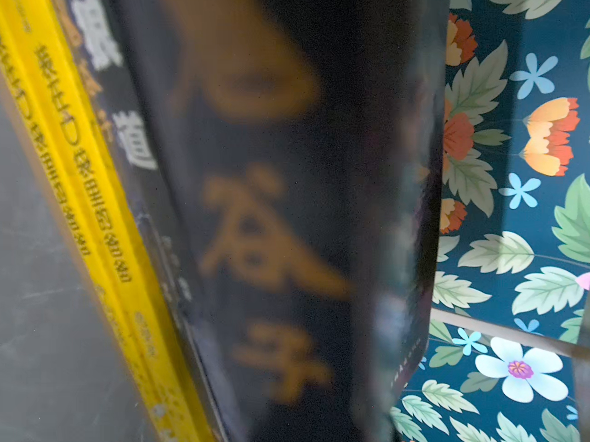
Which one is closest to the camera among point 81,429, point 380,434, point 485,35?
point 380,434

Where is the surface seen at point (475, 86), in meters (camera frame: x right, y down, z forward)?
(0.160, -0.112, 0.252)

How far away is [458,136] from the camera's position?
10.88 inches

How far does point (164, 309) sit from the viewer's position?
98mm

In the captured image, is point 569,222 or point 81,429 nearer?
point 81,429

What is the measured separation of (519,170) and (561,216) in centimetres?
5.3

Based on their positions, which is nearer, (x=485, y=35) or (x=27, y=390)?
(x=27, y=390)

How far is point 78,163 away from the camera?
0.271ft

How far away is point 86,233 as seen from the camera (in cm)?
9.5

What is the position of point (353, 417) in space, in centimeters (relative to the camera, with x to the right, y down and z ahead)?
(1.3, 3.9, 6.9)

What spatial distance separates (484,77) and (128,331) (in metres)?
0.297

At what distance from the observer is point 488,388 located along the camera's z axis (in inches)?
14.87

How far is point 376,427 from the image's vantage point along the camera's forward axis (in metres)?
0.073

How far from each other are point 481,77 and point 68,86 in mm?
289

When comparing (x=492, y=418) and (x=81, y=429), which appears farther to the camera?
(x=492, y=418)

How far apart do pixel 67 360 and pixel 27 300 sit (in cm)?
3.1

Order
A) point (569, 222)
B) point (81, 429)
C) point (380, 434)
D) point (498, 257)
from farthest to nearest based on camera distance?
point (498, 257) > point (569, 222) > point (81, 429) > point (380, 434)

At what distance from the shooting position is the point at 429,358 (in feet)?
1.343

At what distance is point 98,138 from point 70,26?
2.2 cm

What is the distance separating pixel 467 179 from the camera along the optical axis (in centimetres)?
28.9

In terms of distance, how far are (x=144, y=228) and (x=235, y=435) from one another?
5.1 cm

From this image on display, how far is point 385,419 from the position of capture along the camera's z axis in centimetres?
7.3

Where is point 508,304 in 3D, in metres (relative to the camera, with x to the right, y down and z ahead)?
(0.228, 0.083, 0.318)
